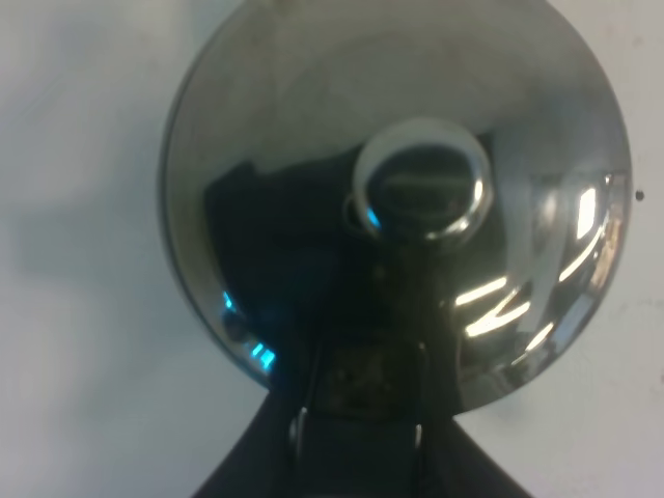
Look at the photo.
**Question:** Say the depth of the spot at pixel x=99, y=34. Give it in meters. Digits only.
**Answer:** 0.214

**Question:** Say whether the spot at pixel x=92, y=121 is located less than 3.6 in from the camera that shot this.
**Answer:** No.

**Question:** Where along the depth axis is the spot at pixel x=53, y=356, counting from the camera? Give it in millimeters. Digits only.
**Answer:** 217

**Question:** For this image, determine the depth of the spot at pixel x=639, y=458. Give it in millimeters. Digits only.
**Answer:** 209

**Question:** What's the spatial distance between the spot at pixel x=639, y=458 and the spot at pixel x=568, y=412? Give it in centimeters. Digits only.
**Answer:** 2.8

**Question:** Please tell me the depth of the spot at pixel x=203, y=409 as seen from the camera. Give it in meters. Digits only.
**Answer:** 0.215

